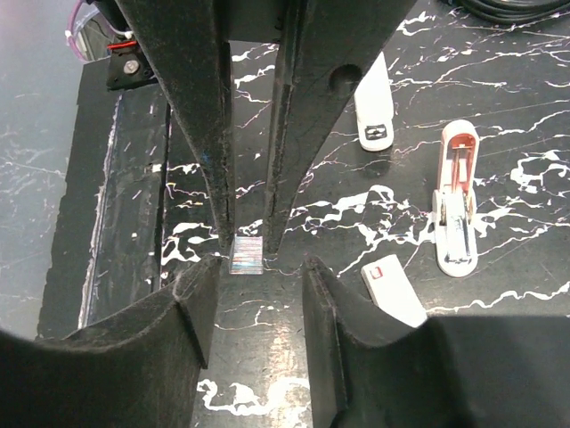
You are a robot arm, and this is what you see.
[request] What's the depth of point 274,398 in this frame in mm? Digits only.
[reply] 291
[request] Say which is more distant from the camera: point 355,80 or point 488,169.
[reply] point 488,169
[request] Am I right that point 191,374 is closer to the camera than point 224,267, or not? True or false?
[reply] true
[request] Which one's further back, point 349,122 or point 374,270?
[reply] point 349,122
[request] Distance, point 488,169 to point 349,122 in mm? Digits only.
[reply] 126
